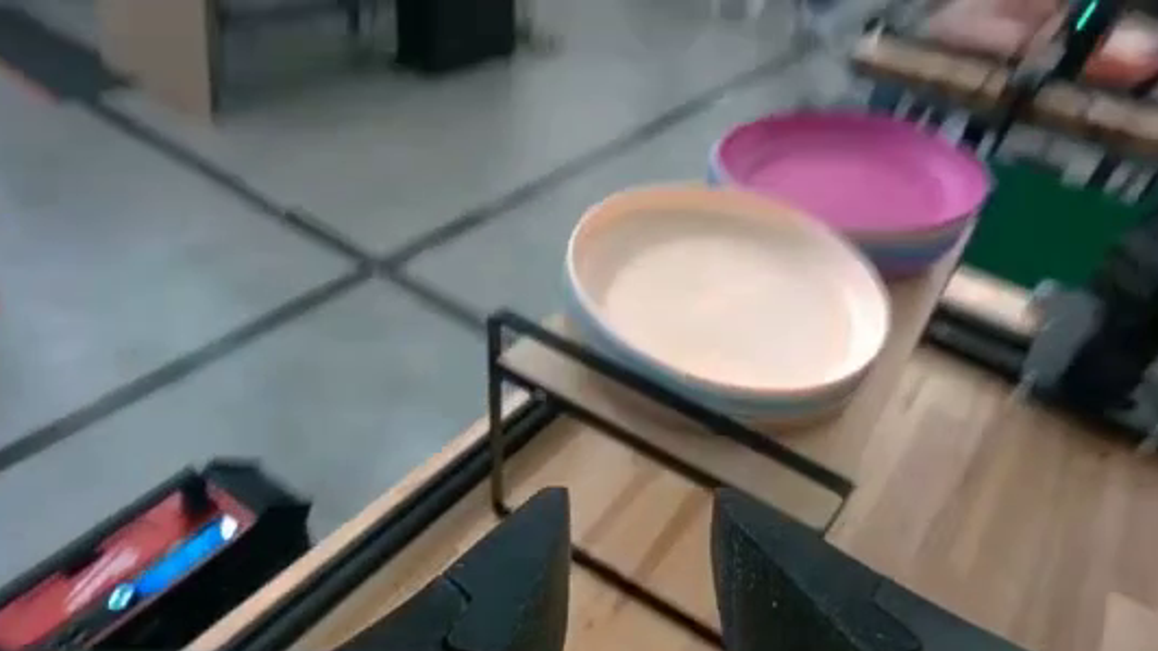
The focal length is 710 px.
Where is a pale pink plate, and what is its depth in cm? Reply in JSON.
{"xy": [728, 295], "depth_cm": 42.0}
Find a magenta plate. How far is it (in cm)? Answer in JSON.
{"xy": [873, 175], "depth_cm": 55.7}
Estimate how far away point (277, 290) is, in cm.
209.9
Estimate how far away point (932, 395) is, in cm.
65.6
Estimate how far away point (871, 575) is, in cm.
7.6
